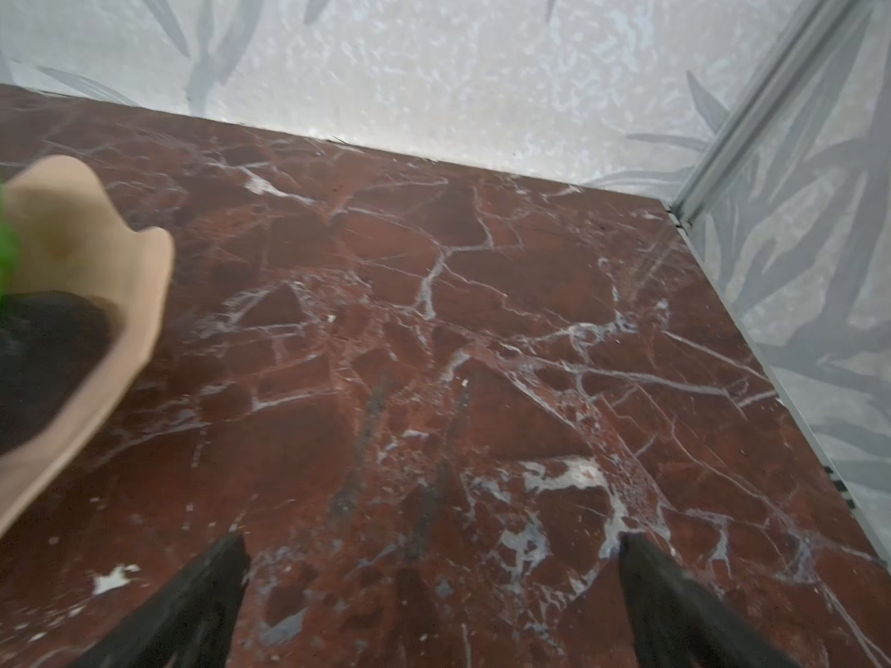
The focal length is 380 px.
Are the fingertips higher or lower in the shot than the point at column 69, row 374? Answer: lower
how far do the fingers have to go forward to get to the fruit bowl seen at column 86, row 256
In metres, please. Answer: 0.156 metres
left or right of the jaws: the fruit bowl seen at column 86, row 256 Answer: left
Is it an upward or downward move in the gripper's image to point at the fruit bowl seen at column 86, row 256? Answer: up
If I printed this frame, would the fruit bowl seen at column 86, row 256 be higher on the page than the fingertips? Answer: yes
